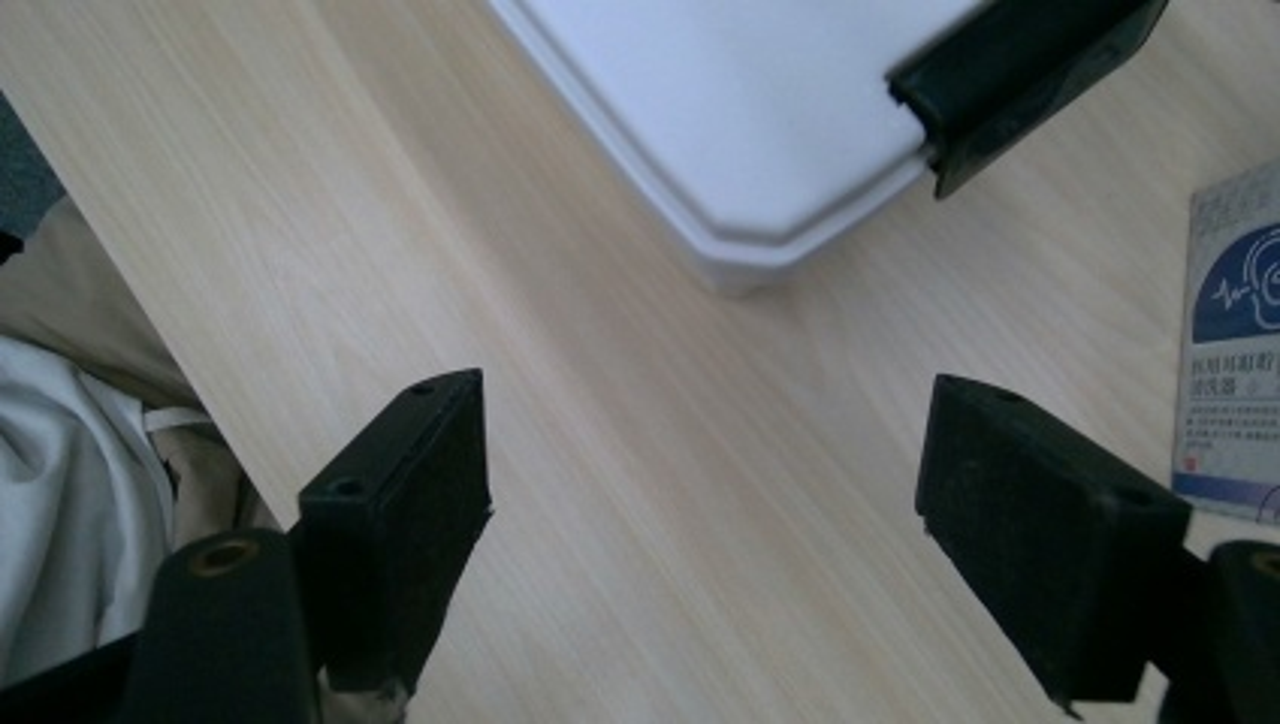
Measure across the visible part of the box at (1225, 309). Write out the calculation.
Real size ≈ 13.0 cm
Opposite edges: (1225, 182), (1225, 511)
Size in pixels = 511 - 182 = 329 px
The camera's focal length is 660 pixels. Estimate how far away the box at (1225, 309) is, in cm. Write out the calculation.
Depth = focal length · real size / size in pixels = 660 · 13.0 / 329 = 26.1 cm
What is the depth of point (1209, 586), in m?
0.063
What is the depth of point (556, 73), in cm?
15.8
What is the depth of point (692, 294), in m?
0.291
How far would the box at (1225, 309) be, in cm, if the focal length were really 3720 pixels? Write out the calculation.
Depth = focal length · real size / size in pixels = 3720 · 13.0 / 329 = 147.0 cm
